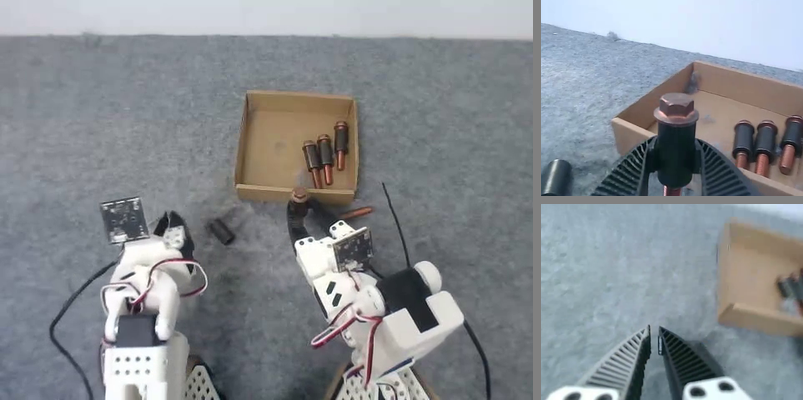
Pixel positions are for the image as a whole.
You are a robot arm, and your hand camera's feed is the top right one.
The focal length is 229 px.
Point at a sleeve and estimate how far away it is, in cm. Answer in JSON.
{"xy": [554, 180], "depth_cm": 17.4}
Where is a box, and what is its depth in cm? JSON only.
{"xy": [752, 92], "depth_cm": 27.4}
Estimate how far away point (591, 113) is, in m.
0.26
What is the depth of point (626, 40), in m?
0.49
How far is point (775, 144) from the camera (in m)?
0.22
